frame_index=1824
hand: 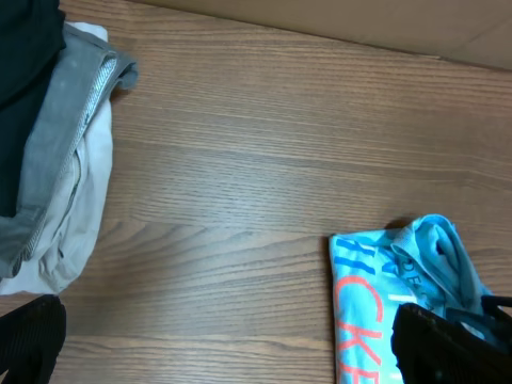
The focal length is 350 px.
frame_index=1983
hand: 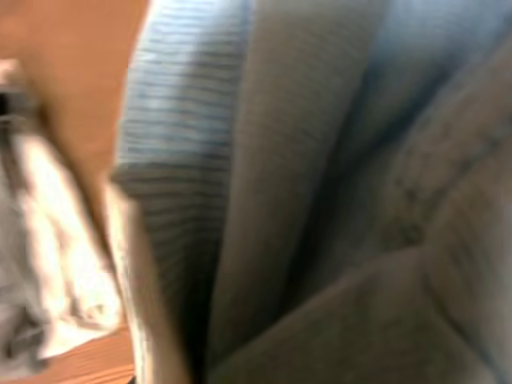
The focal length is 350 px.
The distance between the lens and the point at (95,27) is 30.0 cm.
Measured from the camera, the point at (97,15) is 29.7 cm away.
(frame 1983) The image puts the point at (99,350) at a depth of 36.7 cm.
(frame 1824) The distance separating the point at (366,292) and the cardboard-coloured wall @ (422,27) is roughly 32.9 cm.
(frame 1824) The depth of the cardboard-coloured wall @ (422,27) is 43.9 cm.
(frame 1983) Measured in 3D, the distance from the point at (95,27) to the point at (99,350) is 33.0 cm.
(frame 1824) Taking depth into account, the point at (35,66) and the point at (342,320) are 38.4 cm apart.
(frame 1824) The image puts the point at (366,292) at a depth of 39.9 cm.
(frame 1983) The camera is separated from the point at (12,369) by 28.9 cm.
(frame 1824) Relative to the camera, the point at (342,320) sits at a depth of 40.0 cm.
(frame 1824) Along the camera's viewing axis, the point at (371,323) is 39.1 cm out.
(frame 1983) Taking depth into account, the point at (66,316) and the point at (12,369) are 6.0 cm apart.
